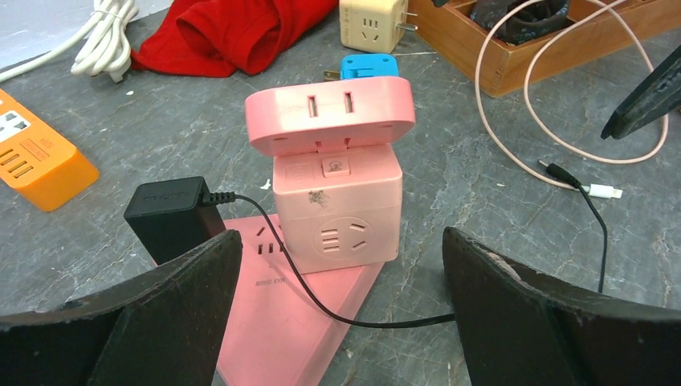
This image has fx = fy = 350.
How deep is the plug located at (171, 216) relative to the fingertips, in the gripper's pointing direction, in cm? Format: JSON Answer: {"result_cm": 1.6}
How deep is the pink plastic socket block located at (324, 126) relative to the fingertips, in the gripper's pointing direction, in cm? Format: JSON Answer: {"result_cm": 1.4}
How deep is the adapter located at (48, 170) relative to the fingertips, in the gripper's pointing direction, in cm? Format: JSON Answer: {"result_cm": 9.5}
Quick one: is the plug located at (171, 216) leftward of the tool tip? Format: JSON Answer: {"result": true}
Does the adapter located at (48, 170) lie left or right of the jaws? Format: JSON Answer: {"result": "left"}
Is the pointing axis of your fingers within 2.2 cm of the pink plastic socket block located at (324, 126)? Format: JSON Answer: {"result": false}
